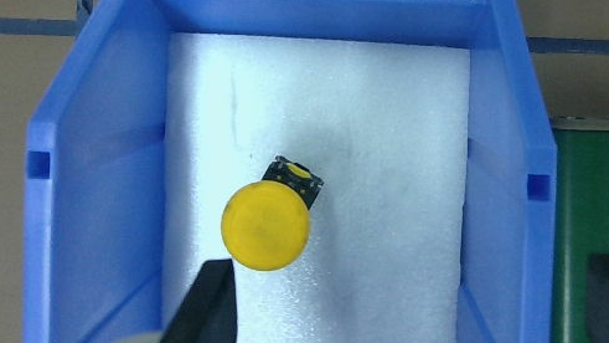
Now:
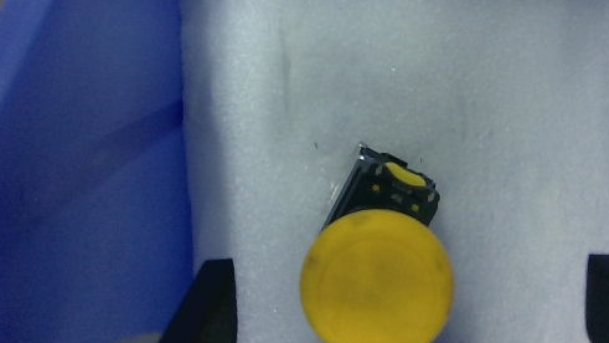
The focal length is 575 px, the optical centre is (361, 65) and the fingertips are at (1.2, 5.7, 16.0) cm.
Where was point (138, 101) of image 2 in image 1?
[138, 117]
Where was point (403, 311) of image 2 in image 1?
[278, 238]
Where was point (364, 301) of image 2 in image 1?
[255, 231]
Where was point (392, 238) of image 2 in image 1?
[273, 196]
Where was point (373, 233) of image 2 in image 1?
[263, 192]
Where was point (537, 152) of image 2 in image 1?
[398, 168]
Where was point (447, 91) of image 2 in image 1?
[339, 123]
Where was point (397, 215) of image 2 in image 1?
[279, 184]
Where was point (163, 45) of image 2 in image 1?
[156, 85]
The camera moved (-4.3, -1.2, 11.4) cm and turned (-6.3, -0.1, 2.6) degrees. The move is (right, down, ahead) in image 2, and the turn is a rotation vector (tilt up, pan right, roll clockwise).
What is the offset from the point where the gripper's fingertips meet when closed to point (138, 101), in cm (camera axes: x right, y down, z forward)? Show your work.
In image 1: (138, 117)
Lens distortion: small
Corrected for the turn = (138, 117) rotated by (6.3, 0.1, -2.6) degrees = (141, 64)
Disparity in y = 64 − 101 = -37 px
Pixels from centre = 64 − 65 = -1 px
Depth = (focal length × move down − pixels from centre × move ahead) / disparity = (575 × (-1.2) − (-1) × 11.4) / (-37) = (-690 − (-11.4)) / (-37) = -678.6 / (-37) = 18.3 cm
Right of the camera = (x − centre x) × depth / focal length = (138 − 361) × 18.3 / 575 = -7.1 cm
Down from the camera = (y − centre y) × depth / focal length = (101 − 65) × 18.3 / 575 = 1.1 cm
Offset = (right, down, depth) − fingertips = (-7.1, 1.1, 18.3) − (1.2, 5.7, 16.0) = (-8.3, -4.6, 2.3) cm
Between the fingers? no
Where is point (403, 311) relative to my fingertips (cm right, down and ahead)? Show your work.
In image 1: (278, 238)
Lens distortion: small
Corrected for the turn = (278, 238) rotated by (6.3, 0.1, -2.6) degrees = (288, 174)
Disparity in y = 174 − 311 = -137 px
Pixels from centre = 174 − 65 = 109 px
Depth = (focal length × move down − pixels from centre × move ahead) / disparity = (575 × (-1.2) − 109 × 11.4) / (-137) = (-690 − 1242.6) / (-137) = -1932.6 / (-137) = 14.1 cm
Right of the camera = (x − centre x) × depth / focal length = (403 − 361) × 14.1 / 575 = 1.0 cm
Down from the camera = (y − centre y) × depth / focal length = (311 − 65) × 14.1 / 575 = 6.0 cm
Offset = (right, down, depth) − fingertips = (1.0, 6.0, 14.1) − (1.2, 5.7, 16.0) = (-0.2, 0.3, -1.9) cm
Between the fingers? yes
